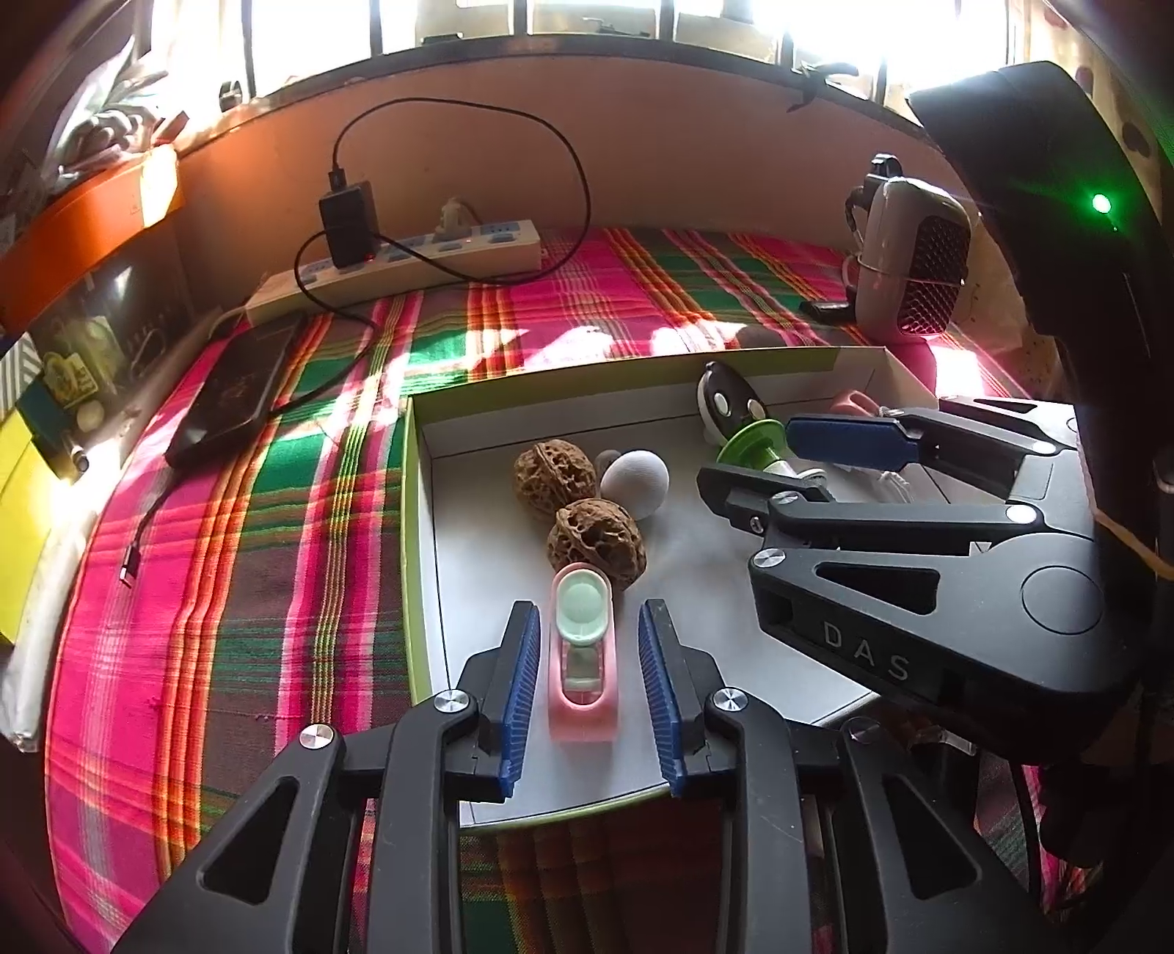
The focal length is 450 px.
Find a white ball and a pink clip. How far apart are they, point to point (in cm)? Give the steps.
White ball: at (633, 481), depth ≈ 15.2 cm
Pink clip: at (585, 680), depth ≈ 10.9 cm
Difference in the image plane ≈ 5.4 cm
Depth difference = 15.2 − 10.9 = 4.3 cm
Distance = √(difference in the image plane² + depth difference²) = √(5.4² + 4.3²) = 6.9 cm
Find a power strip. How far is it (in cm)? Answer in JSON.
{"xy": [495, 249], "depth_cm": 30.3}
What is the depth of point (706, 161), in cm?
36.6
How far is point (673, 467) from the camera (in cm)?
18.4
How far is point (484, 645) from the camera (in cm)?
13.5
